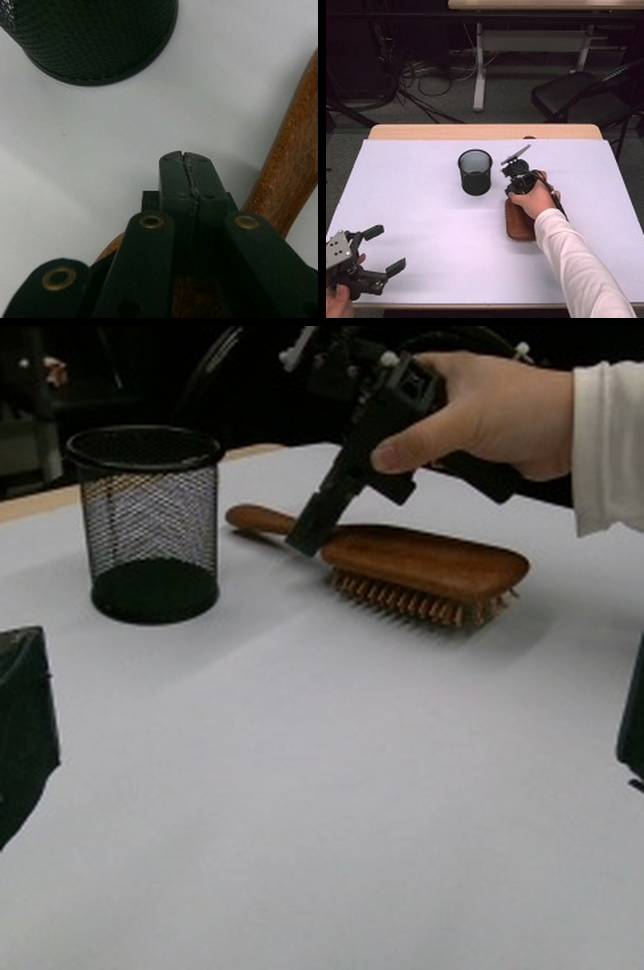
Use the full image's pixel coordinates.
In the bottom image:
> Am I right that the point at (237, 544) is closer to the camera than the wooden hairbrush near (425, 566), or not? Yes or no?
no
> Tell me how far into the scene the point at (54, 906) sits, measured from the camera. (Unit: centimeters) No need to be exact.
Roughly 20 centimeters.
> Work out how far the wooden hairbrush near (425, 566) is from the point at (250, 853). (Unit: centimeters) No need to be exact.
Somewhere around 22 centimeters.
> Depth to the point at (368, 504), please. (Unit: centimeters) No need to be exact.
Somewhere near 58 centimeters.
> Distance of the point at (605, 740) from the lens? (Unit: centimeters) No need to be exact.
It's roughly 31 centimeters from the lens.
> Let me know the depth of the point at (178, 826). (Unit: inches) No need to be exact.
Its depth is about 9 inches.
